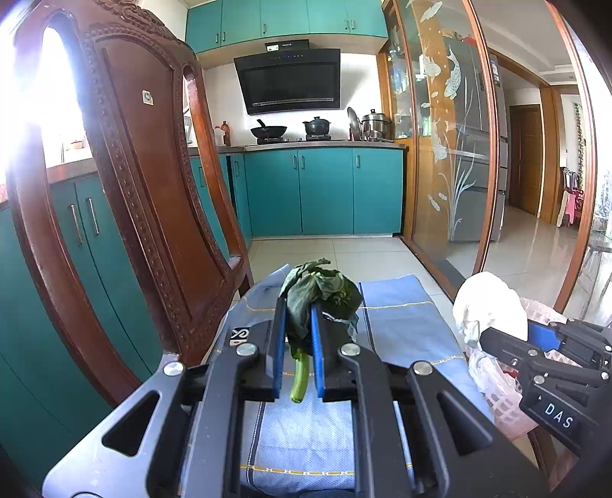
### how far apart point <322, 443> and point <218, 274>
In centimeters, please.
About 30.1 centimeters.

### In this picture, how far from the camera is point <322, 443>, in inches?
About 7.9 inches.

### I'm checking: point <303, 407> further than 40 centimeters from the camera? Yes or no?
No.

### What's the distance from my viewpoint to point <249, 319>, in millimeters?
About 437 millimeters.

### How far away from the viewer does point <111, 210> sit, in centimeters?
About 19.2 centimeters.

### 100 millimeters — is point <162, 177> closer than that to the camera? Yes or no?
No.

